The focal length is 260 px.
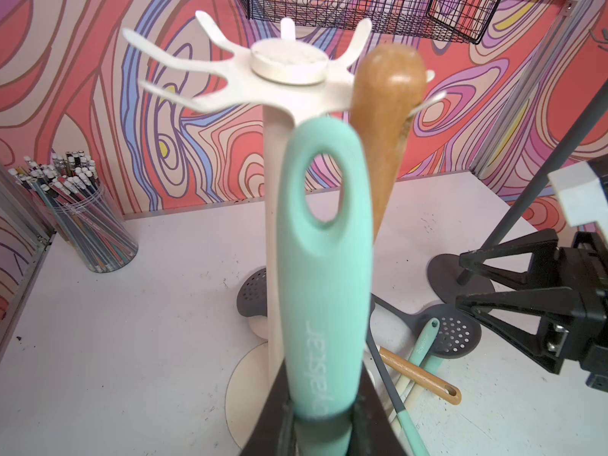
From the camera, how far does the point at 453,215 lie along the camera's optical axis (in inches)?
26.55

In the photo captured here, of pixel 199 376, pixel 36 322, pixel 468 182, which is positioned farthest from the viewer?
pixel 468 182

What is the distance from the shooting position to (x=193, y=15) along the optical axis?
0.42 meters

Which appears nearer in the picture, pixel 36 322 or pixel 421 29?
pixel 36 322

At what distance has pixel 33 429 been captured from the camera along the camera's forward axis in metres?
0.34

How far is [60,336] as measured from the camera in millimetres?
410

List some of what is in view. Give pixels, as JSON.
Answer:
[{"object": "white utensil rack", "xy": [287, 65]}, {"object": "skimmer", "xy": [322, 253]}]

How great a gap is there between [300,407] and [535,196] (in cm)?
45.3

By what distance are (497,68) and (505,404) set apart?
726 mm

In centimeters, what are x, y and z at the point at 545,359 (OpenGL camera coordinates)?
(19.1, -9.7, -19.2)

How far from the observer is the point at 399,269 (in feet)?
1.78

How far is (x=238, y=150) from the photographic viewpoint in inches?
23.34

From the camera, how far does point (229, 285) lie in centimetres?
48.8

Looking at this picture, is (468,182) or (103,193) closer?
(103,193)

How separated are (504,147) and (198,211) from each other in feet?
3.04

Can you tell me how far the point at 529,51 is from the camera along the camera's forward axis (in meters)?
0.62

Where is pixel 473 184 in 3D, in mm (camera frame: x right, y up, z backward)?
(544, 131, -784)

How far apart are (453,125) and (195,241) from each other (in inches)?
29.73
